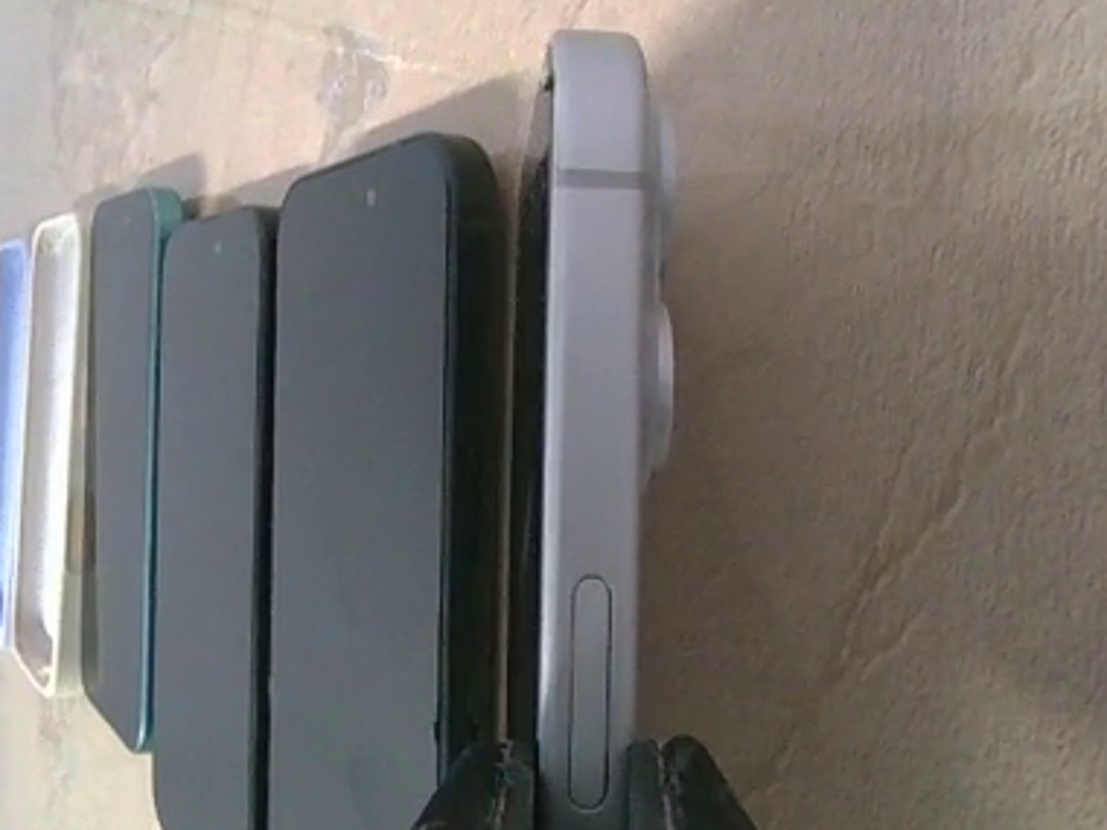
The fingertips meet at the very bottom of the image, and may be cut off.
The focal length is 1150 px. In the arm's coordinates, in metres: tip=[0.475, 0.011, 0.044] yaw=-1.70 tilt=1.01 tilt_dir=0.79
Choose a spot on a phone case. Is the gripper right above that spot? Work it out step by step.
Phone case: pixel (135, 222)
Where the gripper would land: (850, 750)
Gap right in the picture ≈ -0.224 m
Gap up in the picture ≈ 0.098 m
Picture right, in the arm's axes = (cos(yaw), sin(yaw)) = (cos(-1.70), sin(-1.70)) = (-0.129, -0.992)
Picture up, in the arm's axes = (-sin(yaw), cos(yaw)) = (0.992, -0.129)
Move = gap right × picture right + gap up × picture up = -0.224 × (-0.129, -0.992) + 0.098 × (0.992, -0.129) = (0.126, 0.210) m
New position = tip + move = (0.475, 0.011) + (0.126, 0.210) = (0.601, 0.221) m
Length of the move = √(0.126² + 0.210²) = 0.245 m
Lined up (within 0.02 m)? 0.245 ≥ 0.02, so no
